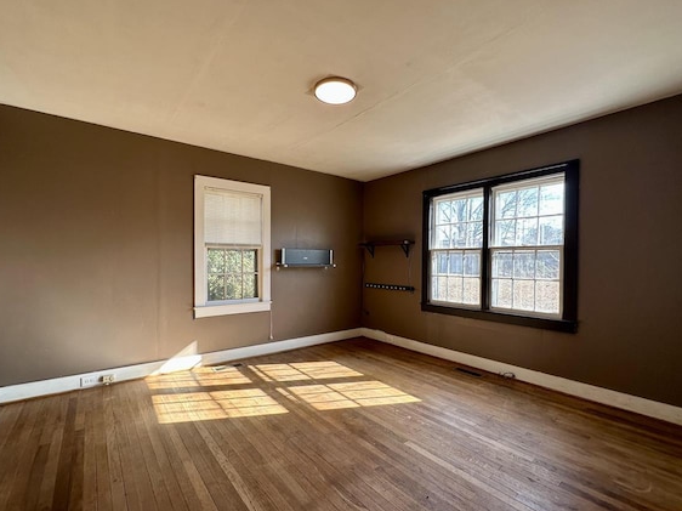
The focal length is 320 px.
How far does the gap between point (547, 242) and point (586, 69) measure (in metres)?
1.65

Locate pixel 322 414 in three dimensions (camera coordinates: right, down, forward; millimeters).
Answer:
(-163, 1376, 2718)

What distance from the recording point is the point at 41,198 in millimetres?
3032

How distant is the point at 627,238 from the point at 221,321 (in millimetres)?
4370

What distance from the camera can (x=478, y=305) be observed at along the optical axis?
4016 mm

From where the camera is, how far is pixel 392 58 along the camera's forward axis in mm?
2236

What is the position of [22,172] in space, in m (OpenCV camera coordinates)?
(-2.93, -0.75, 2.95)

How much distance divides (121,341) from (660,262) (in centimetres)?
514

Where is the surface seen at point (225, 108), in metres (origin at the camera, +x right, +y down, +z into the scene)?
(-1.05, -1.33, 2.96)

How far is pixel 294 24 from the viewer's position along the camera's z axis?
6.30 feet

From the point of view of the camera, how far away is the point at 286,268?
4.73m

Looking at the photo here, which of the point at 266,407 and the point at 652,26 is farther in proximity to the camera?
the point at 266,407

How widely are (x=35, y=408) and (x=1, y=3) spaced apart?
9.79 ft

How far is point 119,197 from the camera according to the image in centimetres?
343

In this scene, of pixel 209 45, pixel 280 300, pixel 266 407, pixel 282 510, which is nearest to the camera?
pixel 282 510

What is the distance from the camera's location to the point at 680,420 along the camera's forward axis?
102 inches

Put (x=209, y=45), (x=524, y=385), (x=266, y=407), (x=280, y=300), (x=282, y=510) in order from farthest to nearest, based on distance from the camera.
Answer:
1. (x=280, y=300)
2. (x=524, y=385)
3. (x=266, y=407)
4. (x=209, y=45)
5. (x=282, y=510)

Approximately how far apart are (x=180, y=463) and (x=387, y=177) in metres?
4.54

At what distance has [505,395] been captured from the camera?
3.14 meters

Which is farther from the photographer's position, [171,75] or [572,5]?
[171,75]

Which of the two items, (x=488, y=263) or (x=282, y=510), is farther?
(x=488, y=263)

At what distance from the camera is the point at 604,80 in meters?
2.50

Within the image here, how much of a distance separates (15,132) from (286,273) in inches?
124
